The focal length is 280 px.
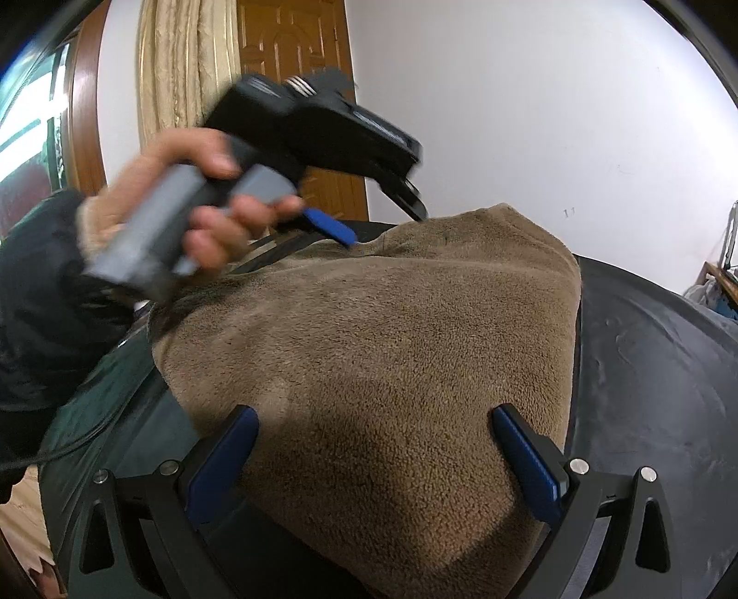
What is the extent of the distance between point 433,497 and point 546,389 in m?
0.07

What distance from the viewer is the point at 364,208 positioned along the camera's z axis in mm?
1818

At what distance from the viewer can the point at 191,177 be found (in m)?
0.10

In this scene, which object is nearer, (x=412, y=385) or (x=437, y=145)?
(x=412, y=385)

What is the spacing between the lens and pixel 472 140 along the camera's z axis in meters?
1.25

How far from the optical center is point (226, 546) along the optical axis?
110 mm

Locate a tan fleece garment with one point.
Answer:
(378,350)

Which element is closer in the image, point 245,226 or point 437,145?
point 245,226

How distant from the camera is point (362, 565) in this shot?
7.4cm

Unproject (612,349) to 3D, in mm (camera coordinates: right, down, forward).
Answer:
(230, 25, 202)

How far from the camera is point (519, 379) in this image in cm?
11.3

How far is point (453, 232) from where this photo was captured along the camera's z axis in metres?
0.24

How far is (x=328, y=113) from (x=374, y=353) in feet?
0.38

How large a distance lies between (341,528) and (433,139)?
1742 millimetres

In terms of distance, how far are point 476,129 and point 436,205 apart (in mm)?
540

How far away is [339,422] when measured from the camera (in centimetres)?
10.9

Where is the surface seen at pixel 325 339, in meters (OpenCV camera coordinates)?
(-0.024, 0.008, 0.142)

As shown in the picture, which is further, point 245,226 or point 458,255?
point 458,255
